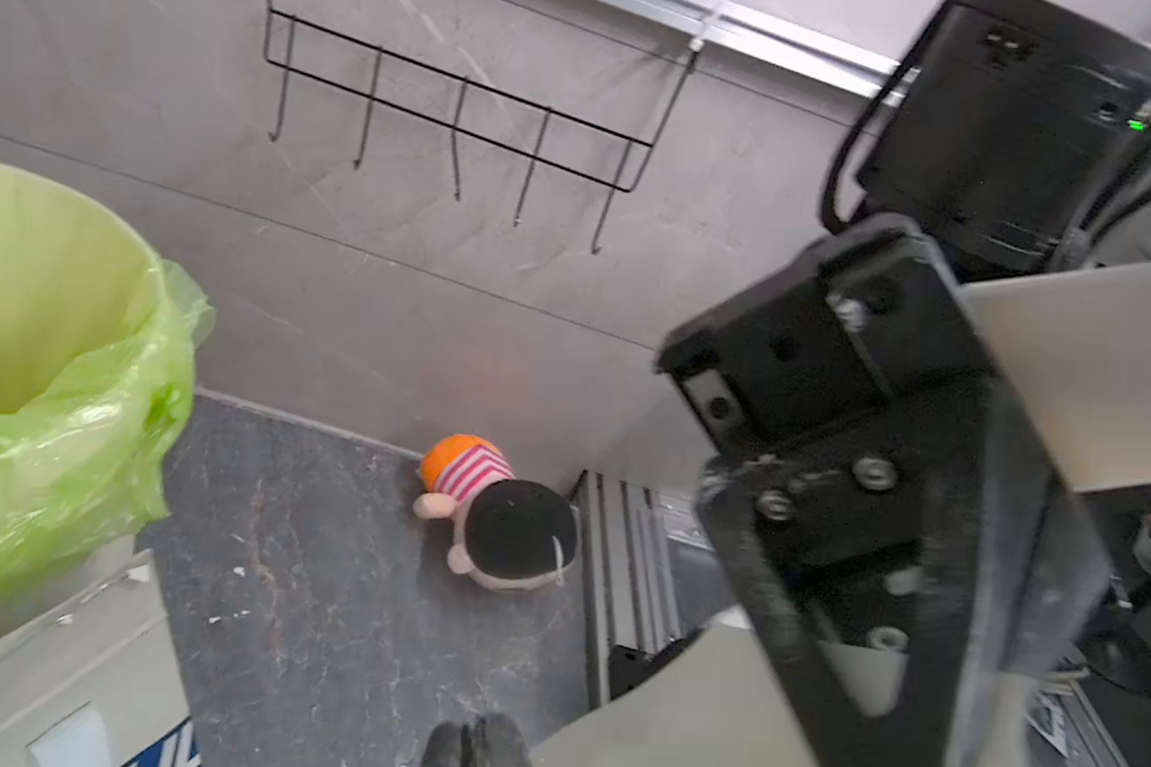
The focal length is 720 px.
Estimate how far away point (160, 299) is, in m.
0.38
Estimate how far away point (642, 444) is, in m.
0.82
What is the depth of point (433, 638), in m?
0.63
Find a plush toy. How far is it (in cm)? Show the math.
Location: (514, 521)
Edges: (419, 469), (562, 575)
Span in the image = sqrt((562 - 419)**2 + (575 - 469)**2) = 178 px
Actual span ~ 17.7 cm
Distance from the camera = focal length * actual span / span in the image = 720 * 17.7 / 178 = 71.6 cm
